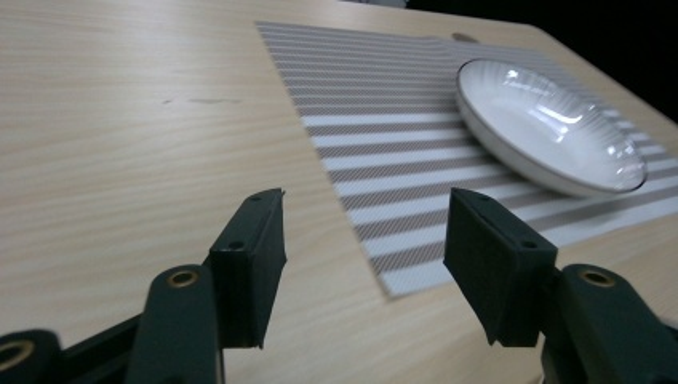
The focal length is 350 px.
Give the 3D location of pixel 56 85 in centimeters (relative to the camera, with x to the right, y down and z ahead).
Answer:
(-17.8, -6.7, 21.7)

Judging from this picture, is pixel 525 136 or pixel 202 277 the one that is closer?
pixel 202 277

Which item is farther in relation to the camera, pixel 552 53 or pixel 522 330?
pixel 552 53

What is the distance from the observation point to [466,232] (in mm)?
91

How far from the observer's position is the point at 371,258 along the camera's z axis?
7.81 inches

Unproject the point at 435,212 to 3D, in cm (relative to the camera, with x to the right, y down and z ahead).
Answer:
(6.6, 1.3, 23.8)

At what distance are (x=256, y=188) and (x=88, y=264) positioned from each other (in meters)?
0.09

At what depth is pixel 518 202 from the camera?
27.2 cm

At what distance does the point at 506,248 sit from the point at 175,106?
229 mm

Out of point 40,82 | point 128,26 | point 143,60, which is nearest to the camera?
point 40,82

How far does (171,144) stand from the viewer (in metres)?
0.21

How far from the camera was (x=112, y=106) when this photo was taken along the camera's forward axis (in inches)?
8.62

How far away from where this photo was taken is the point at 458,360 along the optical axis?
17.3 centimetres

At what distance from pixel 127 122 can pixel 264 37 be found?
0.548 ft

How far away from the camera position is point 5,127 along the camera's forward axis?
187mm

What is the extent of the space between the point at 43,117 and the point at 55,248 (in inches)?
3.62

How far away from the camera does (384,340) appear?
170 mm

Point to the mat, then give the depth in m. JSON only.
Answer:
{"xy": [376, 135], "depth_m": 0.277}
